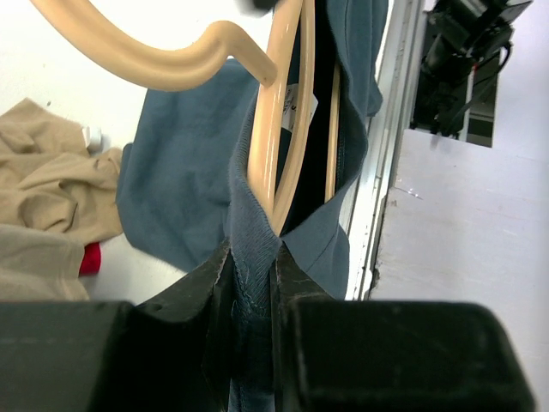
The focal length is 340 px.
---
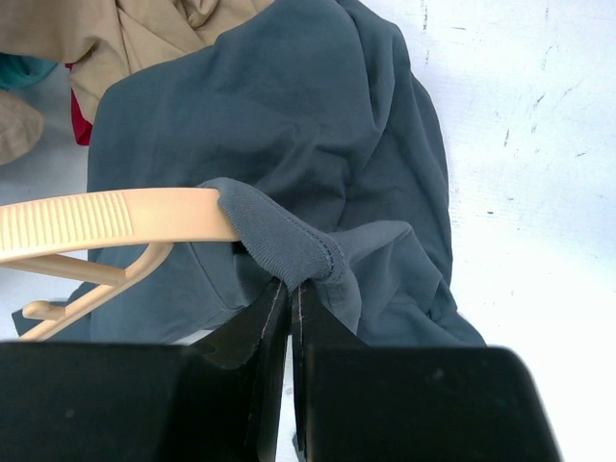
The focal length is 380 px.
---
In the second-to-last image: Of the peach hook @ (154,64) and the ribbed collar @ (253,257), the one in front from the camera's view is the peach hook.
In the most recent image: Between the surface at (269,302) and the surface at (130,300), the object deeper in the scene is the surface at (130,300).
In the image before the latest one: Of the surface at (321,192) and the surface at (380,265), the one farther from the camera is the surface at (380,265).
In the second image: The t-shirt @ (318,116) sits 0.32 metres from the camera.
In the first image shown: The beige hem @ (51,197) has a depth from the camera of 0.42 metres.
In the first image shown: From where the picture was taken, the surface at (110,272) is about 0.44 metres away.
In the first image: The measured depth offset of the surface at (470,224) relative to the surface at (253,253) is 0.32 metres.
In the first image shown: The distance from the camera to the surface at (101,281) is 0.44 metres.
